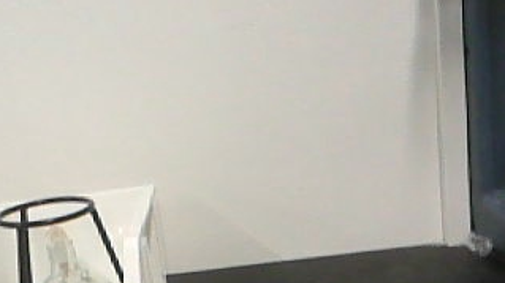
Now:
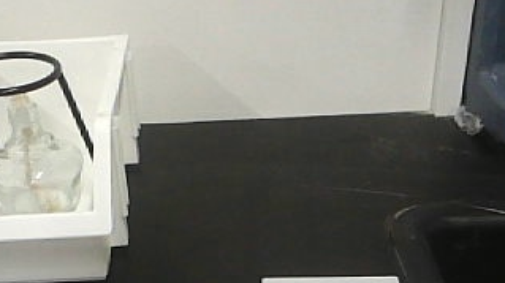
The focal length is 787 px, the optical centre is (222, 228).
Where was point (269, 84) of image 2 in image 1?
[288, 227]
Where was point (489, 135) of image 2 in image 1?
[500, 252]
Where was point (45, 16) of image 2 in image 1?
[80, 180]
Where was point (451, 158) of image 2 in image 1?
[467, 276]
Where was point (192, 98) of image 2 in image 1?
[217, 245]
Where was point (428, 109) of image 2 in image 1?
[441, 241]
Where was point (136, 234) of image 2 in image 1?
out of view
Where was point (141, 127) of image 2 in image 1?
[170, 274]
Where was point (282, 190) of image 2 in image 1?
out of view
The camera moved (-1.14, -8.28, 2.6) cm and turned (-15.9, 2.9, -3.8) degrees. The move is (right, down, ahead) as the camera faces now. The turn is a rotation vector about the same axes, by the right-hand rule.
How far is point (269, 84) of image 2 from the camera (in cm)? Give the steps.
Same point in image 1: (288, 227)
Lens distortion: small
With the camera's turn undone = (288, 227) rotated by (15.9, -2.9, 3.8) degrees = (257, 6)
Disparity in y = 6 - 84 = -78 px
Pixels from centre = 6 - 228 = -222 px
Depth = (focal length × move down - pixels from centre × move ahead) / disparity = (787 × (-8.28) - (-222) × 2.6) / (-78) = (-6516.36 - (-577.2)) / (-78) = -5939.16 / (-78) = 76.1 cm
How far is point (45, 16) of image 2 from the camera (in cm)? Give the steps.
Same point in image 1: (80, 180)
Lens distortion: small
With the camera's turn undone = (80, 180) rotated by (15.9, -2.9, 3.8) degrees = (40, -62)
Disparity in y = -62 - 16 = -78 px
Pixels from centre = -62 - 228 = -290 px
Depth = (focal length × move down - pixels from centre × move ahead) / disparity = (787 × (-8.28) - (-290) × 2.6) / (-78) = (-6516.36 - (-754)) / (-78) = -5762.36 / (-78) = 73.9 cm
